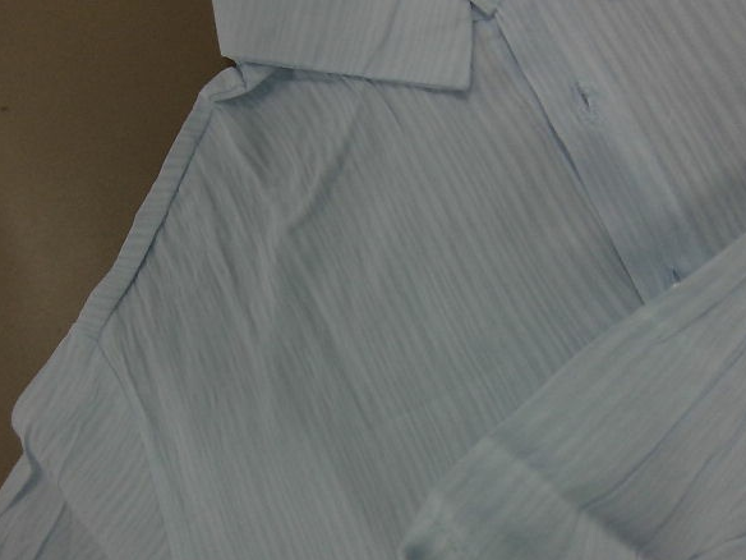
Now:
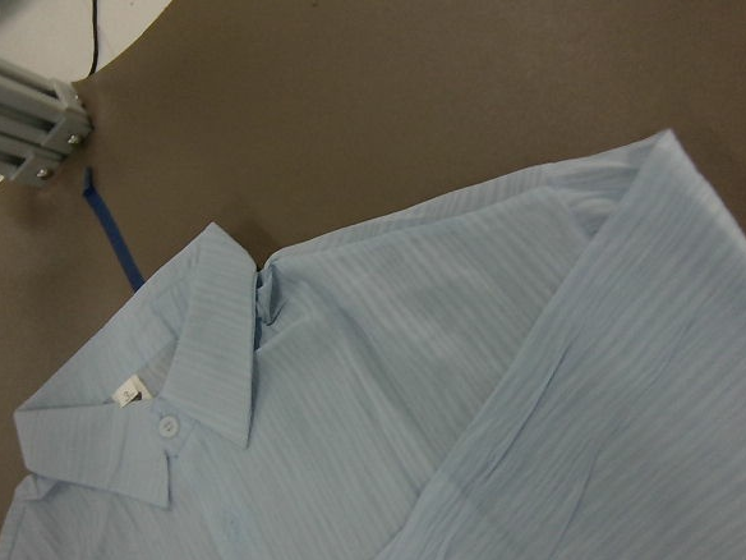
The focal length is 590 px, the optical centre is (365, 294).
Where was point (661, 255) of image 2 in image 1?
out of view
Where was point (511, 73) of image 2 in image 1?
out of view
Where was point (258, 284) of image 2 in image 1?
out of view
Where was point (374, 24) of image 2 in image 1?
out of view
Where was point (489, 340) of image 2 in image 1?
out of view
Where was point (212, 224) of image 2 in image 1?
out of view
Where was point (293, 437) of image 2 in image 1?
out of view
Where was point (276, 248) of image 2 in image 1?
out of view
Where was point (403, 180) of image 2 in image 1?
out of view
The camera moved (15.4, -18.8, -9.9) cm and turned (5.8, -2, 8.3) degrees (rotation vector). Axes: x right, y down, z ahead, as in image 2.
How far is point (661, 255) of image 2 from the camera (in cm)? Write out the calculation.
Same point in image 1: out of view, so can't triangulate
Depth ≈ 24.6 cm
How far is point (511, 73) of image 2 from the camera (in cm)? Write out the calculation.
Same point in image 1: out of view, so can't triangulate
Depth ≈ 28.2 cm
